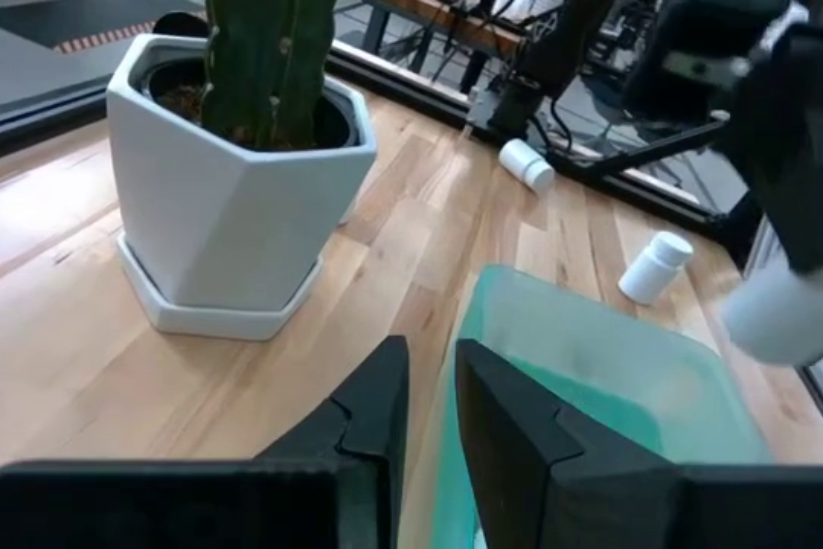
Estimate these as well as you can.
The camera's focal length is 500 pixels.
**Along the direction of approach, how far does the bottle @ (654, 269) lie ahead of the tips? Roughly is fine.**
36 centimetres

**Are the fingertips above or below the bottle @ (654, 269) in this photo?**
below

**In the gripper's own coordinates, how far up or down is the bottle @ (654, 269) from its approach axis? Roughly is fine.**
down 10 centimetres

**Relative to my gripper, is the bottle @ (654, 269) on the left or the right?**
right

